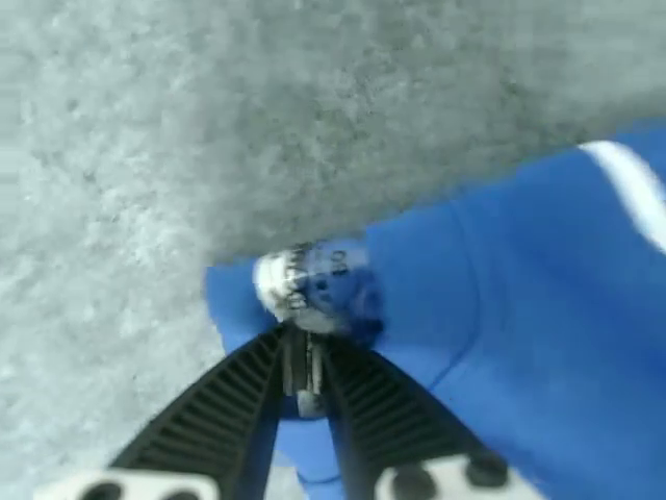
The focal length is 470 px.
Input: How far from the camera would you say the spot at pixel 580,383 is?
(A) 68 millimetres
(B) 214 millimetres
(C) 121 millimetres
Output: C
Input: How far away from the viewer does the spot at pixel 161,200 sit?
(A) 118 millimetres
(B) 81 millimetres
Output: A
Input: what depth is the spot at pixel 340,100 at
(A) 11 millimetres
(B) 109 millimetres
(C) 23 millimetres
(D) 50 millimetres
Output: B
Input: What's the distance from my viewpoint to the spot at pixel 114,66?
(A) 237 millimetres
(B) 109 millimetres
Output: B
Input: dist the spot at pixel 340,100 to the spot at pixel 161,200?
(A) 204 millimetres
(B) 102 millimetres
(C) 25 millimetres
(D) 51 millimetres
Output: D
Input: What depth would a depth sensor at the camera report for the spot at pixel 273,214?
(A) 187 millimetres
(B) 118 millimetres
(C) 47 millimetres
(D) 74 millimetres
Output: B
Input: The spot at pixel 147,322 is how far from the camera?
(A) 88 millimetres
(B) 129 millimetres
Output: B
Input: depth from camera for the spot at pixel 304,223
(A) 27 millimetres
(B) 119 millimetres
(C) 13 millimetres
(D) 56 millimetres
Output: B
